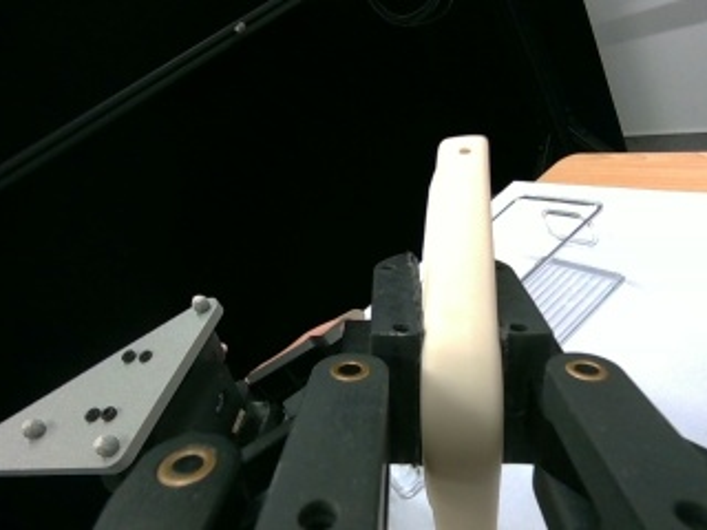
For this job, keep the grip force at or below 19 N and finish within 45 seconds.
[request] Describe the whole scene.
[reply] A black robotic gripper with brass-coloured bushings holds a long, cream-coloured object upright between its fingers. To the right, a metal wire rack sits on a white surface with a strip of light wood at its far edge. The background on the left is mostly black, with a grey metal plate at the lower left.
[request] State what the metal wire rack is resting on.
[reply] The wire rack is on a white surface.
[request] Is the point at x=573, y=294 less than 20 cm from the camera? (Y/N)
[reply] N
[request] Find the distance between the point at x=460, y=221 and the camera. In centimeters, please. Reply in plain English.
[reply] Looks like 10.1 cm.
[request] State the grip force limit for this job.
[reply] 19 N
[request] Checking: how far is the surface at x=9, y=36 from my camera right now (centimeters)? Reply in plain English.
[reply] Approximately 93.4 cm.
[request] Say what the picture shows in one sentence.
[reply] A black gripper holds a smooth, cream-coloured, handle-like object beside a white work surface with a wire rack on it.
